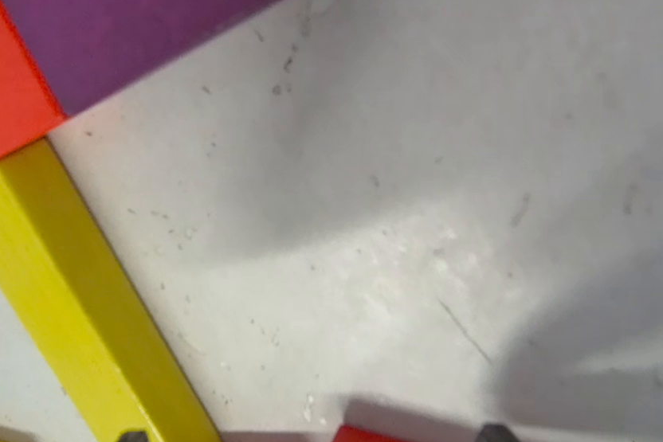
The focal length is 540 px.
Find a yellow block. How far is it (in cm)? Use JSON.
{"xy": [18, 208], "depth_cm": 11.8}
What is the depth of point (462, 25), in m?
0.077
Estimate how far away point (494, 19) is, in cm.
7.5
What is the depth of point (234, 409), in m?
0.138
